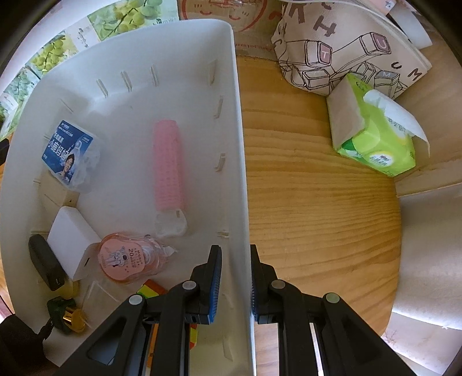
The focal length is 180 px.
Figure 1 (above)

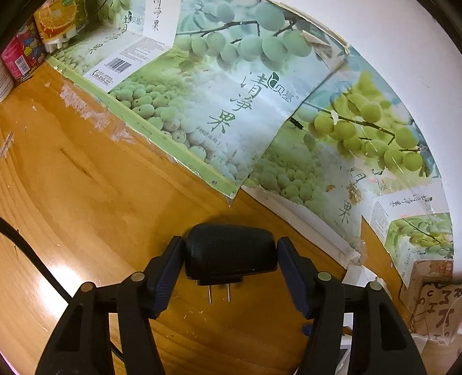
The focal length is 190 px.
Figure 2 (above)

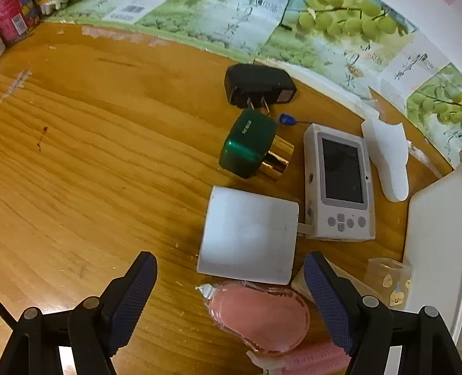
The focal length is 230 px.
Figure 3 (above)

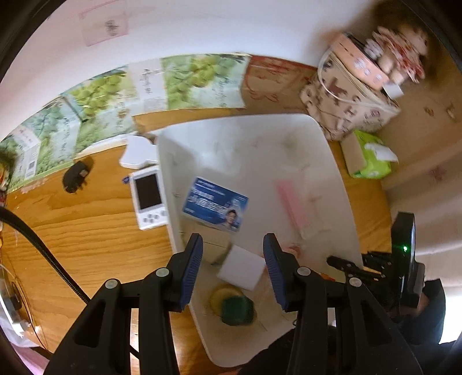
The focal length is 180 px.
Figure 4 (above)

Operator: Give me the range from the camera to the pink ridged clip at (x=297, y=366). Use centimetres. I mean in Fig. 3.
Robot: ~11.9 centimetres.
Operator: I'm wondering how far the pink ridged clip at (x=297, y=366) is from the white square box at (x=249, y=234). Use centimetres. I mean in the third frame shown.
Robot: ~10.2 centimetres.
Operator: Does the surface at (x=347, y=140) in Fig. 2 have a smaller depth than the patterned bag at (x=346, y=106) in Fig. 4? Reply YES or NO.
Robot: YES.
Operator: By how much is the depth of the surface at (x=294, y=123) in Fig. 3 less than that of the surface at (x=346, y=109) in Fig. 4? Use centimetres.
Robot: 6.5 centimetres.
